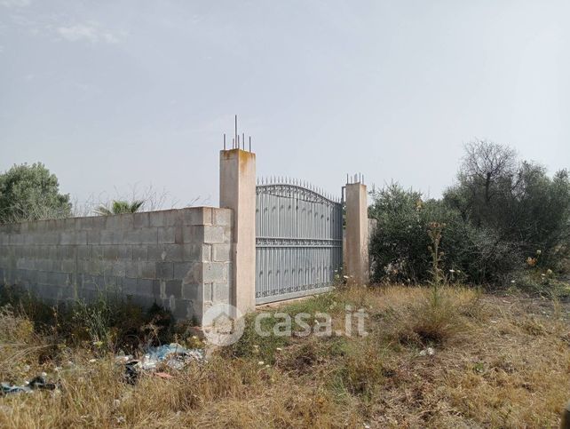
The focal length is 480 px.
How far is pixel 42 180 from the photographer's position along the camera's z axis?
21.3m

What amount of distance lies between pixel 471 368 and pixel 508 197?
1000 centimetres

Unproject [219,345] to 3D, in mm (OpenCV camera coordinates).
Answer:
(-787, 1574, 5742)

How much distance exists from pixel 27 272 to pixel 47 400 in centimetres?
630

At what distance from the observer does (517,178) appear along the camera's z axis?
548 inches

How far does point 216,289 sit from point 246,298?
0.62m

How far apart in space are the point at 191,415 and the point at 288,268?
4.42 m

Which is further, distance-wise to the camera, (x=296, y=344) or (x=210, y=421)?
(x=296, y=344)

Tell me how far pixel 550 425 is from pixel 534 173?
11992 millimetres

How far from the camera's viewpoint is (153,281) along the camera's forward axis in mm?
6672

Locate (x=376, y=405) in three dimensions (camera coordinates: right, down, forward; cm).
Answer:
(79, 165, 412)

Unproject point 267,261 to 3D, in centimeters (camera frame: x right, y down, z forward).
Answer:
(-28, 75, 761)

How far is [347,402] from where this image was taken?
4.11 meters

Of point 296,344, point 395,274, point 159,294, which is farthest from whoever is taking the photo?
point 395,274

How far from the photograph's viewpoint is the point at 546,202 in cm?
1288

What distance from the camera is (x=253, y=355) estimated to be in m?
5.20

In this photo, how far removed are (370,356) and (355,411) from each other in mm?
785

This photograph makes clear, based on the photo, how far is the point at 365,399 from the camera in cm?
416

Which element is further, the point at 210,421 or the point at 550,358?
the point at 550,358

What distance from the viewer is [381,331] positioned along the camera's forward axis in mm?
5715

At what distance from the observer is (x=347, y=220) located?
9734 millimetres

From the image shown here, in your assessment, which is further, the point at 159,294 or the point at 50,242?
the point at 50,242

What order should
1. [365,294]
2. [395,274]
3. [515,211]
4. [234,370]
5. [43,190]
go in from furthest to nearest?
[43,190] → [515,211] → [395,274] → [365,294] → [234,370]
